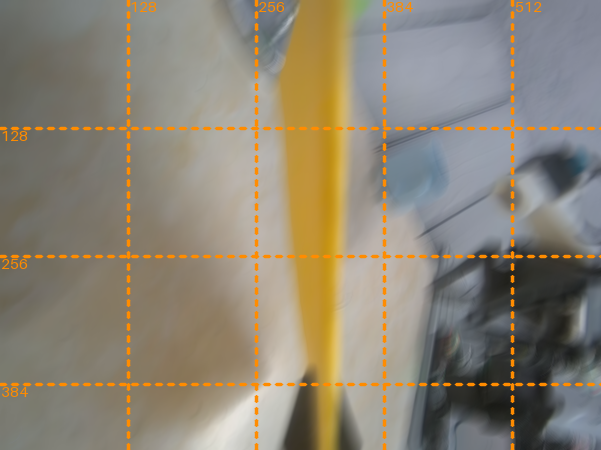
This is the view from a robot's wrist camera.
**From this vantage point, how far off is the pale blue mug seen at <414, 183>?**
16.0 inches

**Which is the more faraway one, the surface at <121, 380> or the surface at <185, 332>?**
The surface at <185, 332>

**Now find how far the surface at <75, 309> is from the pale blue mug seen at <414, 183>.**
16.6 inches

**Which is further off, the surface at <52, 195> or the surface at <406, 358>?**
The surface at <406, 358>

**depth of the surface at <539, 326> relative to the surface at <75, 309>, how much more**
1.5 inches

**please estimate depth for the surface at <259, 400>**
7.8 inches

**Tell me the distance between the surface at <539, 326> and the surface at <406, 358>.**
9.3 inches

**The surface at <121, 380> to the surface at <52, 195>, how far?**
4.1 inches

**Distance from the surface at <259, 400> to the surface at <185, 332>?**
3.2 inches

